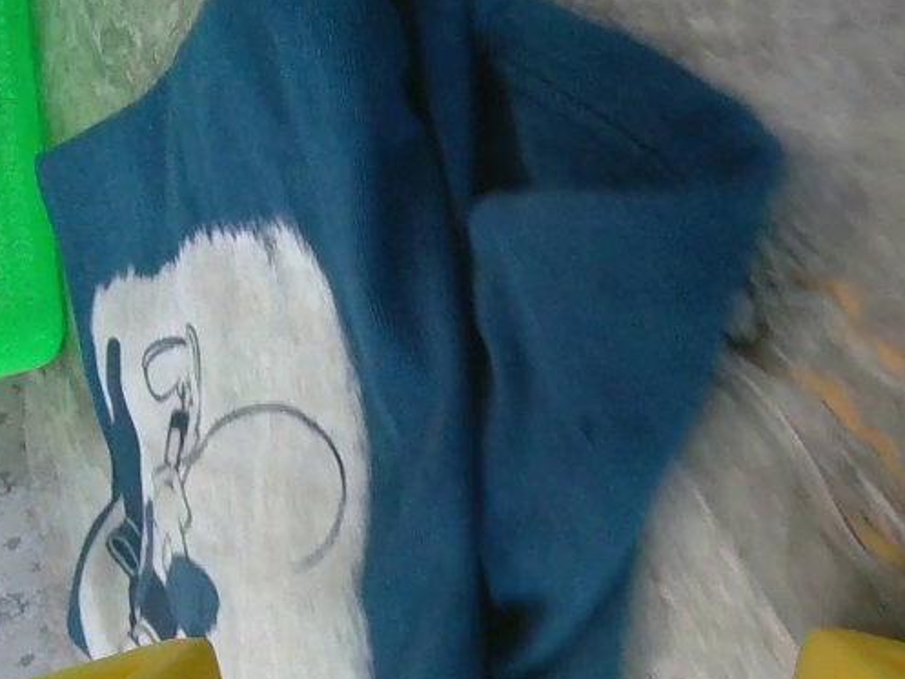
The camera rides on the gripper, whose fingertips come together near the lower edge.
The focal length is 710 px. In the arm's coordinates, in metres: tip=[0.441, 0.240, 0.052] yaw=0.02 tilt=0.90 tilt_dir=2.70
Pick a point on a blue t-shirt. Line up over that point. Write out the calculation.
Blue t-shirt: pixel (408, 252)
Where the gripper would land: (661, 604)
Gap right in the image ≈ -0.036 m
Gap up in the image ≈ 0.059 m
Image right, in the arm's axes = (cos(yaw), sin(yaw)) = (cos(0.02), sin(0.02)) = (1.000, 0.020)
Image up, in the arm's axes = (-sin(yaw), cos(yaw)) = (-0.020, 1.000)
Move = gap right * image right + gap up * image up = -0.036 * (1.000, 0.020) + 0.059 * (-0.020, 1.000) = (-0.037, 0.058) m
Goal = tip + move = (0.441, 0.240) + (-0.037, 0.058) = (0.404, 0.298) m
Distance to move = sqrt((-0.037)^2 + 0.058^2) = 0.069 m
Lined up already (within 0.02 m)? 0.069 >= 0.02, so no
